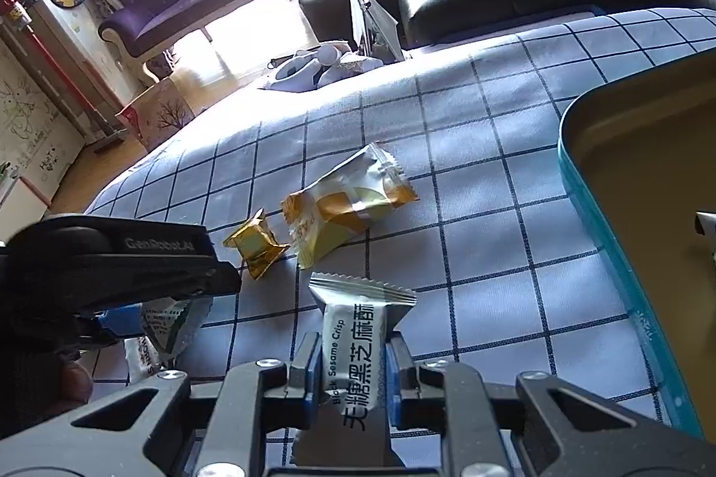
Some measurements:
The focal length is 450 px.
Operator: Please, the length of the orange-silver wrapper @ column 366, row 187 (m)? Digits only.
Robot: 0.07
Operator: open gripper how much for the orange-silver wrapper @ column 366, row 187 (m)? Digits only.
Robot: 0.04
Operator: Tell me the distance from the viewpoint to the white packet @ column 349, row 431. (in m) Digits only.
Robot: 0.12
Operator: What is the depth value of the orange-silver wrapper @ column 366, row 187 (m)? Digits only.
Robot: 0.25
